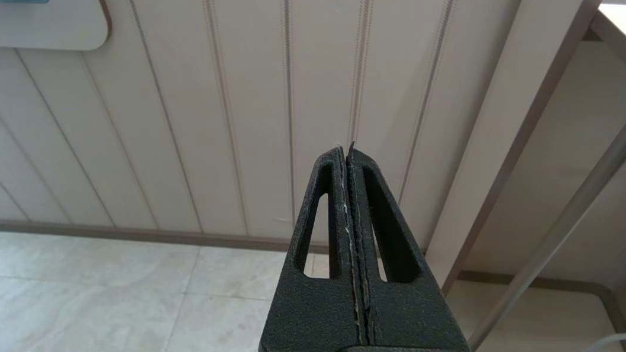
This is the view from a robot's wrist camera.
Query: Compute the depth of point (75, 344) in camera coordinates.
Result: The camera is 826mm from point (75, 344).
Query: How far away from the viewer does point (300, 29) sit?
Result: Maybe 600mm.
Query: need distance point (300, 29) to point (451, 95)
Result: I get 278mm.
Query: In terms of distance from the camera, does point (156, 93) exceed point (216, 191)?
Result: no
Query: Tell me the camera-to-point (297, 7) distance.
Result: Looks like 576mm.
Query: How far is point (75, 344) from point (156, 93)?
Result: It's about 580mm.
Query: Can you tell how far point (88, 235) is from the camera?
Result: It's 1003mm away.
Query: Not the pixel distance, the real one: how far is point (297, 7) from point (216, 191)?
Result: approx 454mm
